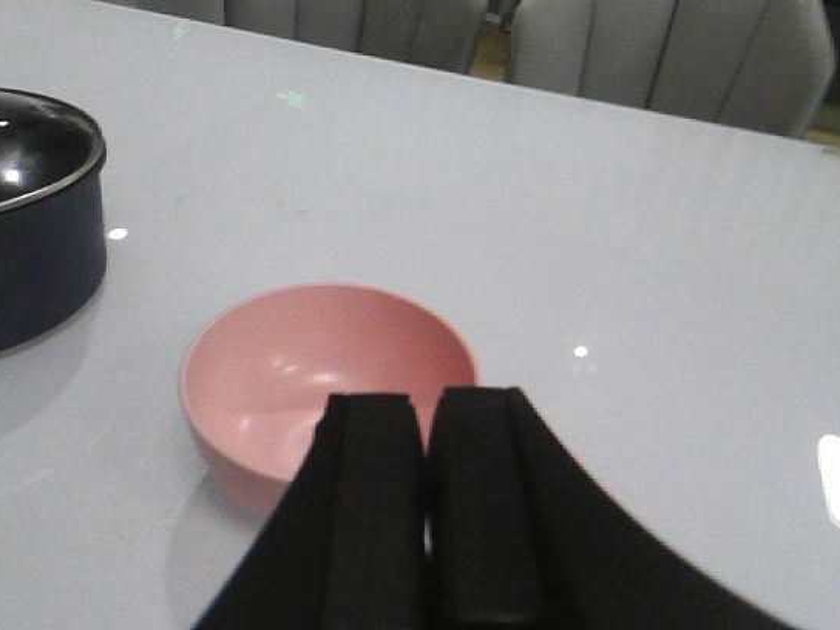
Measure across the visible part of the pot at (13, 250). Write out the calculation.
Real span: about 15.6 cm
Opposite edges: (12, 90), (12, 345)
Span in pixels = 345 - 90 = 255 px
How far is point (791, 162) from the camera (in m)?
0.767
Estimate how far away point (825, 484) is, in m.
0.397
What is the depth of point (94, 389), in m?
0.403
